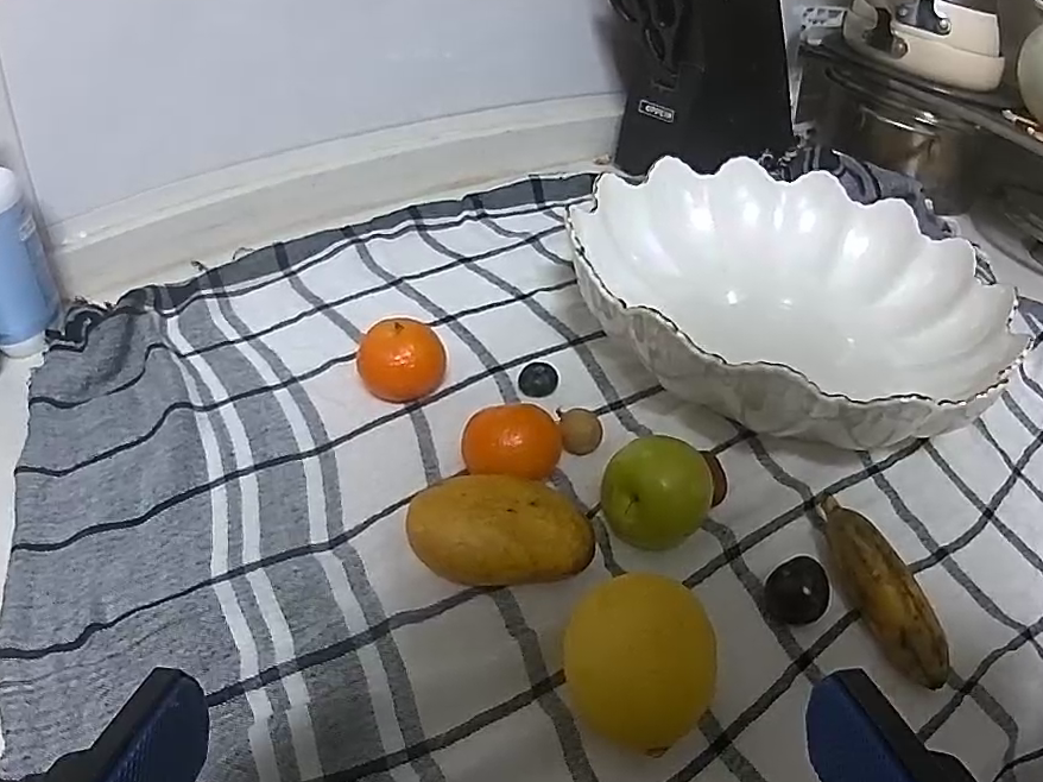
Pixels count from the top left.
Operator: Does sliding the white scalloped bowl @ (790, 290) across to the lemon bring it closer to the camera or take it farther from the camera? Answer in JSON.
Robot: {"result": "closer"}
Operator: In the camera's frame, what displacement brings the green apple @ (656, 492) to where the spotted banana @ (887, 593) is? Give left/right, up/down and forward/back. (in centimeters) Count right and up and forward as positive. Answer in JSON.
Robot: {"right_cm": 9.5, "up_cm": -4.2, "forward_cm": -2.7}
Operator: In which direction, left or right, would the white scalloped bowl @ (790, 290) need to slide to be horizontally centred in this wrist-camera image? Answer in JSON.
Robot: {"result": "left"}
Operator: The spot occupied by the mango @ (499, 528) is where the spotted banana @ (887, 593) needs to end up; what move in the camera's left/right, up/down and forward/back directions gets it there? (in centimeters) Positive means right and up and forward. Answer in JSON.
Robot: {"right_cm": -16.0, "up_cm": 2.8, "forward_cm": 1.9}
